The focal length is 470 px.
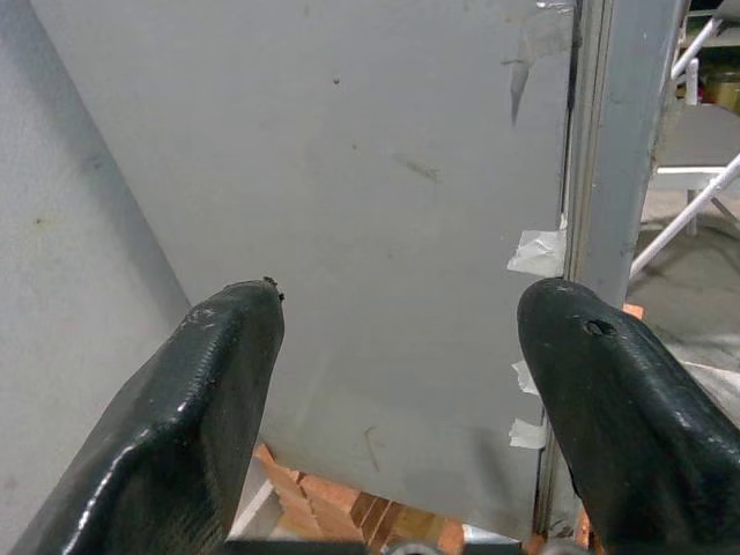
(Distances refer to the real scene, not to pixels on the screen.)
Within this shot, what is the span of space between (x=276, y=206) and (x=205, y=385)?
0.359 meters

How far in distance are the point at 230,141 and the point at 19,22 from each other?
0.871 ft

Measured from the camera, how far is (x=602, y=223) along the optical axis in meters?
0.289

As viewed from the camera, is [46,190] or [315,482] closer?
[46,190]

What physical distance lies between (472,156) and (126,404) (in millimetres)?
272

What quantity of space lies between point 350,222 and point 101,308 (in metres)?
0.361

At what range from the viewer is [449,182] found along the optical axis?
318mm

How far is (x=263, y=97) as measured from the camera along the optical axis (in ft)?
1.132

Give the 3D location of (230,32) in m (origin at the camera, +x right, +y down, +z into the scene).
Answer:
(-0.099, -0.167, 0.323)

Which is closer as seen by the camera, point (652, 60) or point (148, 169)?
point (652, 60)

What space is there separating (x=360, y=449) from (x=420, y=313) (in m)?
0.295

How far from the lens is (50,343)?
1.672 feet

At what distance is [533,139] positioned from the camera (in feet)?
0.900

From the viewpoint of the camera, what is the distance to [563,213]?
297mm

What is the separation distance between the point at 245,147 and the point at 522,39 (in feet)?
0.753

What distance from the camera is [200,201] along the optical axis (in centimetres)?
44.4

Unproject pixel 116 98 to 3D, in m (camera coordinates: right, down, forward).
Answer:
(-0.226, -0.153, 0.406)

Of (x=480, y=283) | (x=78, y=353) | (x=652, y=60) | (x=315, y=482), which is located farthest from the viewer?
(x=315, y=482)

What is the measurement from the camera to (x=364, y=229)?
38.1 centimetres

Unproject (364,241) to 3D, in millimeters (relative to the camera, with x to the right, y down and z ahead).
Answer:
(-7, -27, 389)

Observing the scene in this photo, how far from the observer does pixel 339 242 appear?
403 mm

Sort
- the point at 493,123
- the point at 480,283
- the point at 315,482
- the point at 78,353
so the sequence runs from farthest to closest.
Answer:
the point at 315,482, the point at 78,353, the point at 480,283, the point at 493,123
